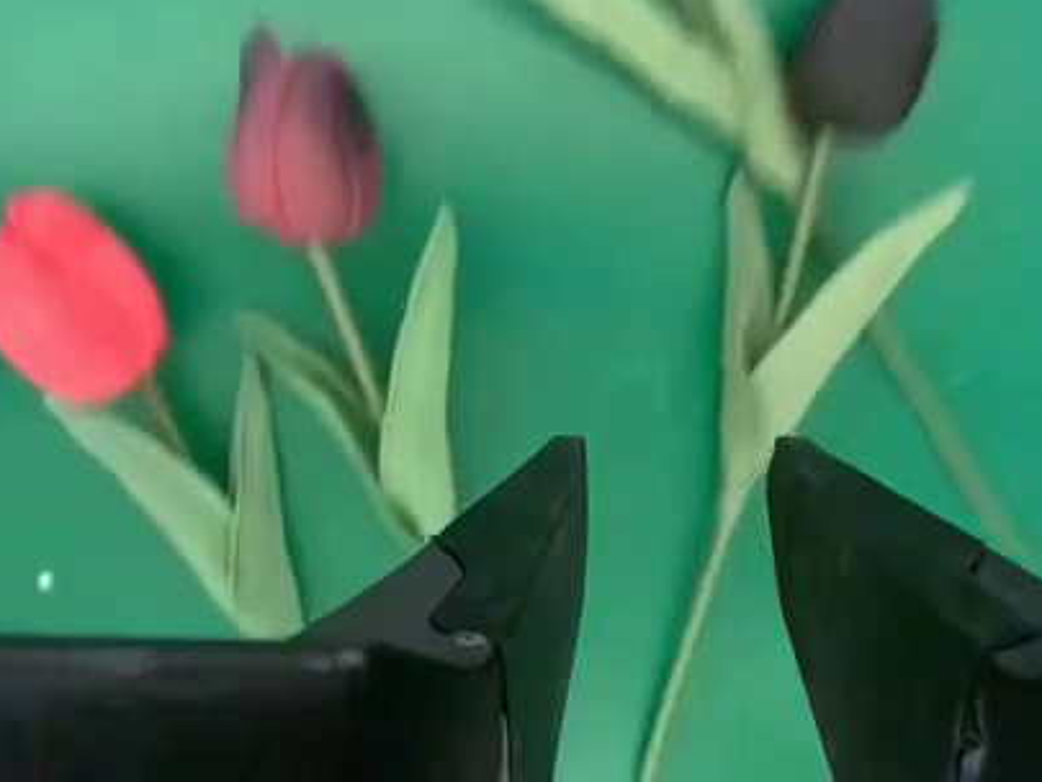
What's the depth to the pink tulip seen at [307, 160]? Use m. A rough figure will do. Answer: 0.16
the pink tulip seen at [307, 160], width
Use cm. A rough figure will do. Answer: 3
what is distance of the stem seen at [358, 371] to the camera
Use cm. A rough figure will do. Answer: 22
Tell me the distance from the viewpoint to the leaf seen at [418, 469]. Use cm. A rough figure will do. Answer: 21
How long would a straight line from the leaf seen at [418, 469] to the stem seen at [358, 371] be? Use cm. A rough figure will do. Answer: 3
